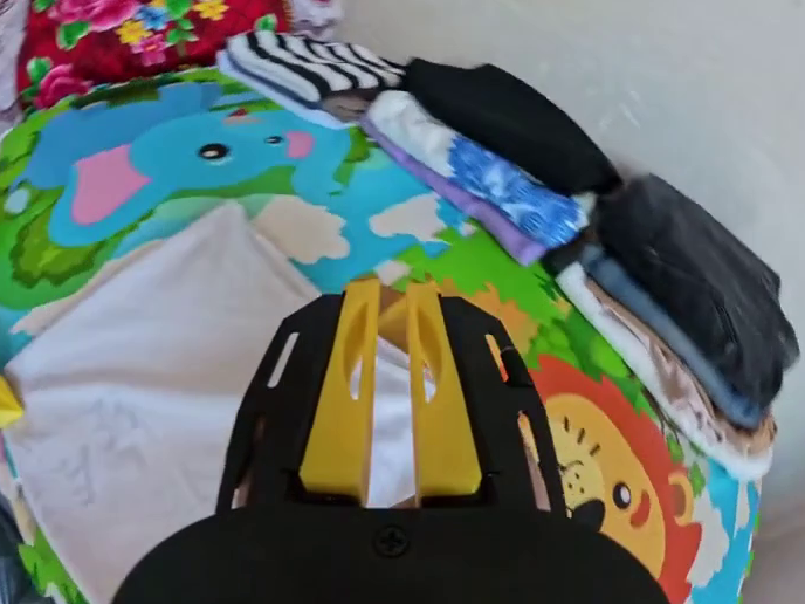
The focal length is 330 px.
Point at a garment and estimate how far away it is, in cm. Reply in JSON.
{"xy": [549, 218], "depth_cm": 38.4}
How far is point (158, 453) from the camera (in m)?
0.188
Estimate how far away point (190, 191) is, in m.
0.371
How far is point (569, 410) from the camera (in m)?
0.322
